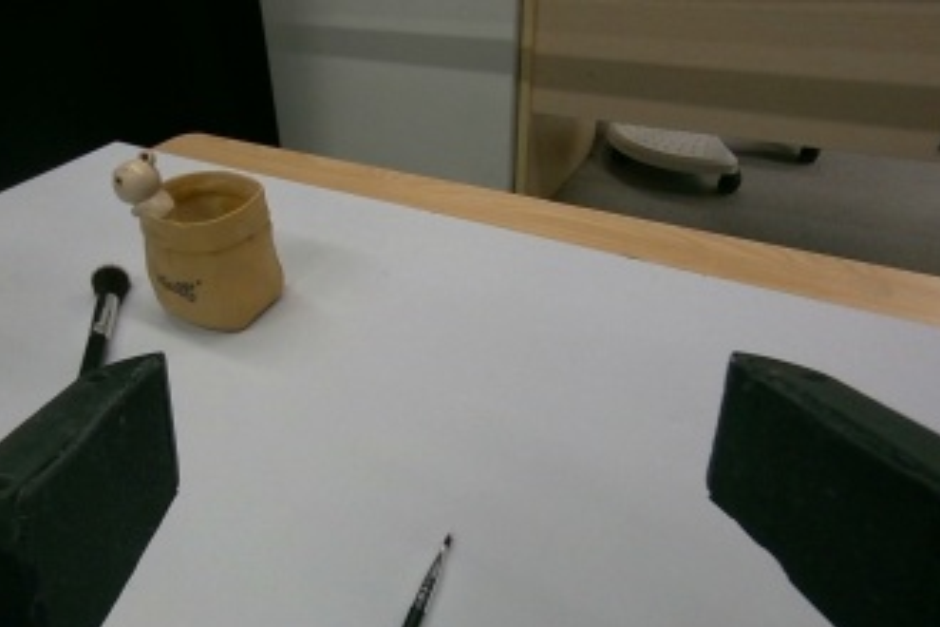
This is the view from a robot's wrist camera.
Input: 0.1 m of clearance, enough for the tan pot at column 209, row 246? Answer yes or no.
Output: Yes.
